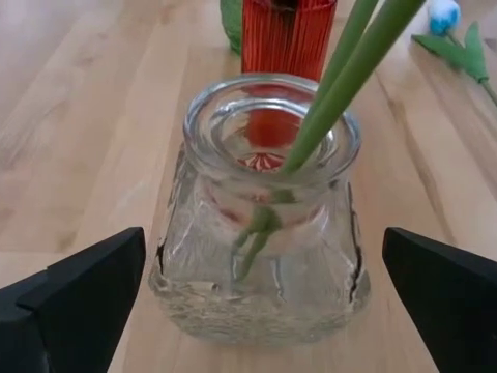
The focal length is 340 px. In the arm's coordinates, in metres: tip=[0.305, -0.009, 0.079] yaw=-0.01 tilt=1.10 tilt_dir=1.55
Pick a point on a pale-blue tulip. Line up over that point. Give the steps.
Pale-blue tulip: pixel (441, 16)
Where the gripper would land: (252, 342)
Error right in the image ≈ 0.215 m
Error up in the image ≈ 0.324 m
Image right, in the arm's axes = (cos(yaw), sin(yaw)) = (cos(-0.01), sin(-0.01)) = (1.000, -0.010)
Image up, in the arm's axes = (-sin(yaw), cos(yaw)) = (0.010, 1.000)
Move = error right * image right + error up * image up = 0.215 * (1.000, -0.010) + 0.324 * (0.010, 1.000) = (0.218, 0.322) m
Goal = tip + move = (0.305, -0.009) + (0.218, 0.322) = (0.523, 0.313) m
Distance to move = sqrt(0.218^2 + 0.322^2) = 0.389 m
Lined up to begin with (within 0.02 m)? 0.389 >= 0.02, so no
